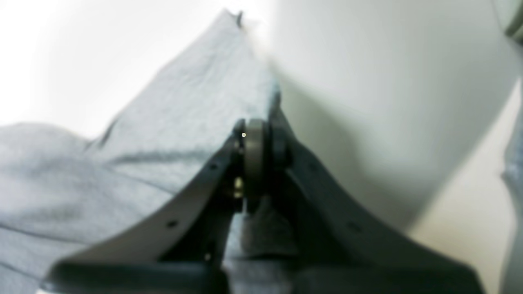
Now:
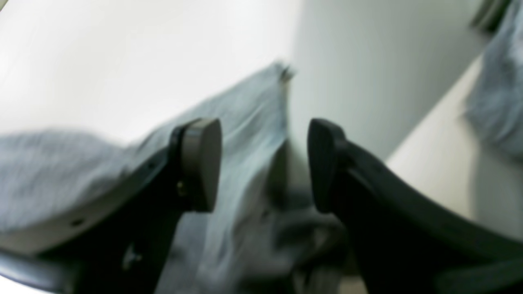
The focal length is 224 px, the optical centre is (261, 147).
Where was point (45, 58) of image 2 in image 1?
out of view
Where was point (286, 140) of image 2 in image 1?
moved
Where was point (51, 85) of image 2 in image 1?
out of view
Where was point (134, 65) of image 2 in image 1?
[65, 105]
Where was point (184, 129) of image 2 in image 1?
on the gripper
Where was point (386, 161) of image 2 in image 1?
hidden
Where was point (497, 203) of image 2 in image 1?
out of view
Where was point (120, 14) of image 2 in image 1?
[50, 34]
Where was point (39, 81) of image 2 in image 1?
out of view
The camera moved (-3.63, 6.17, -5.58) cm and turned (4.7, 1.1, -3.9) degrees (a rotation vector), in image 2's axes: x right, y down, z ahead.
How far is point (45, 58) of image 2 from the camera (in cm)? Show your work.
Match in image 1: out of view, so can't triangulate
Depth ≈ 30.0 cm
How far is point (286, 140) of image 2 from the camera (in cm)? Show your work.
Match in image 1: it moved, so can't triangulate
Depth ≈ 20.4 cm
